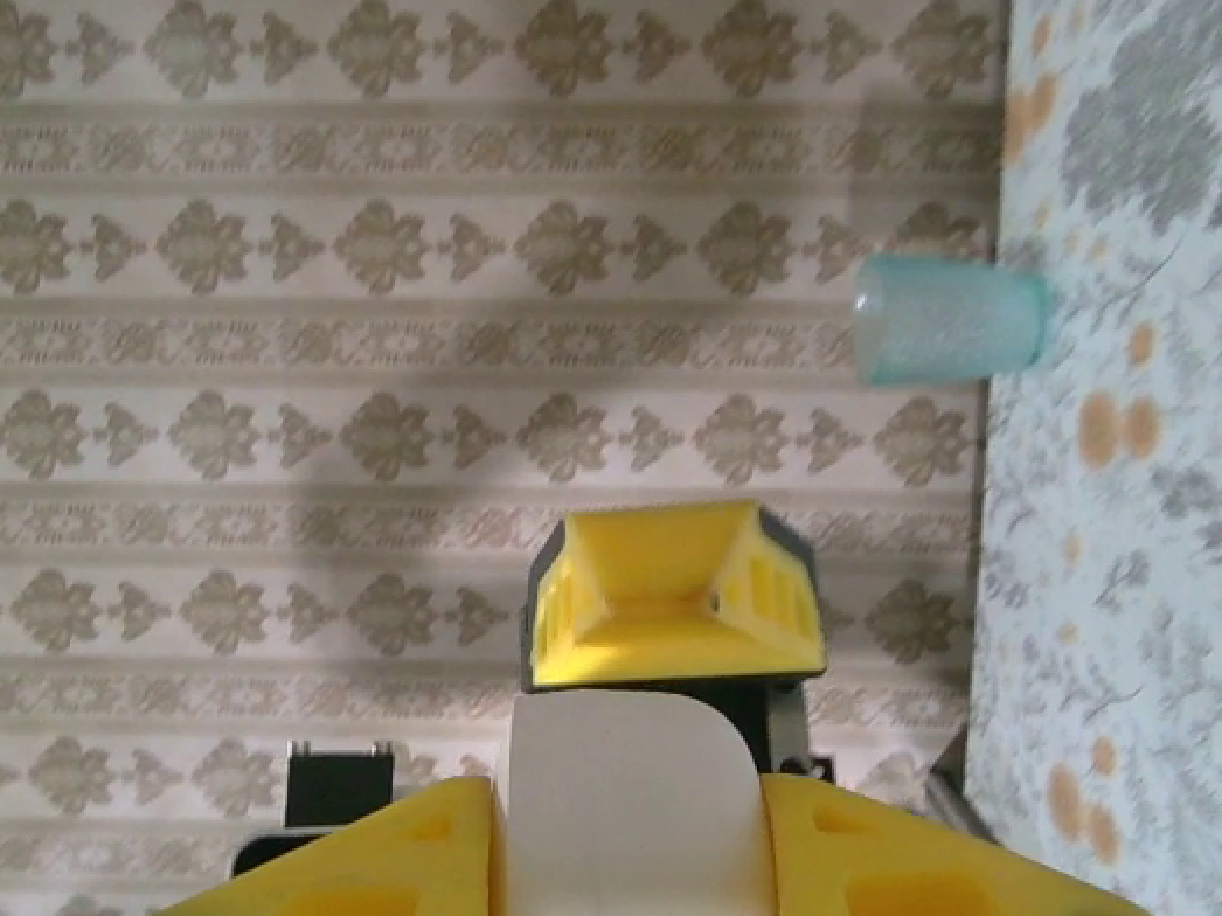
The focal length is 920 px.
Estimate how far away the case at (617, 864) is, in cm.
7.5
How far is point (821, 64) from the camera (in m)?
0.656
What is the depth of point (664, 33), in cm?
65.6
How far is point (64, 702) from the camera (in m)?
0.741
